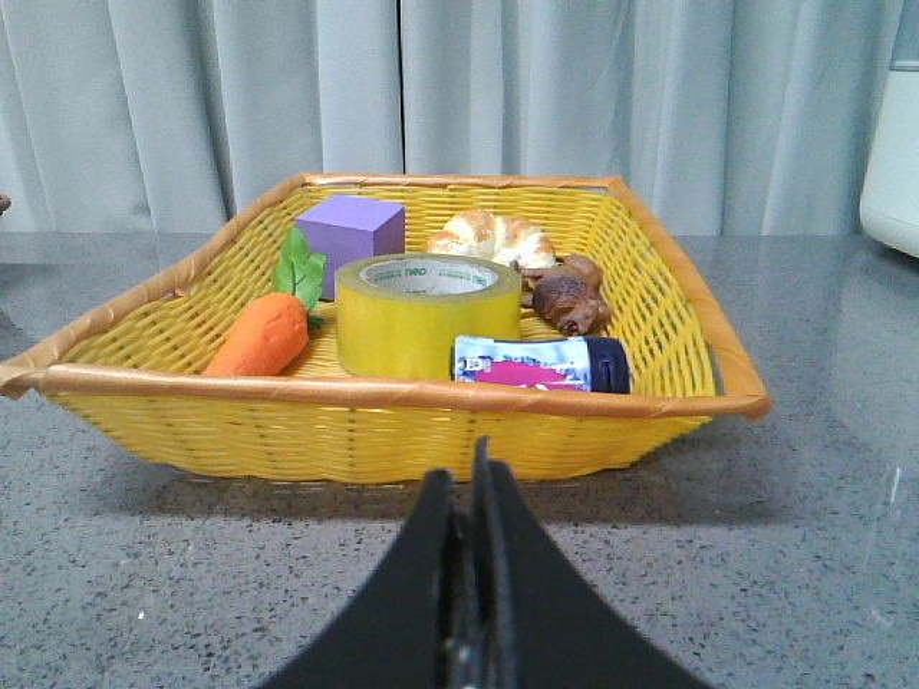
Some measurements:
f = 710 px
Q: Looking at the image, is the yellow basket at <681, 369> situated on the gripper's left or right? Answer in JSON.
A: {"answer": "right"}
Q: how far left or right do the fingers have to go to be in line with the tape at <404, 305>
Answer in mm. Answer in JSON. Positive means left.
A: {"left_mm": 32}
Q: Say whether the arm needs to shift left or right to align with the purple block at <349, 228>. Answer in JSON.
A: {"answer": "left"}
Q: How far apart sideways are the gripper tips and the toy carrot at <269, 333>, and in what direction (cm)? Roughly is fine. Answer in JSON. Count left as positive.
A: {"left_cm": 11}
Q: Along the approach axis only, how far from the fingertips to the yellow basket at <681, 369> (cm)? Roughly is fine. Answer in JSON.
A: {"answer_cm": 19}
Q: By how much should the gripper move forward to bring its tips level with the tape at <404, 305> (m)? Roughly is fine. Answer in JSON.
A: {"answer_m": 0.25}
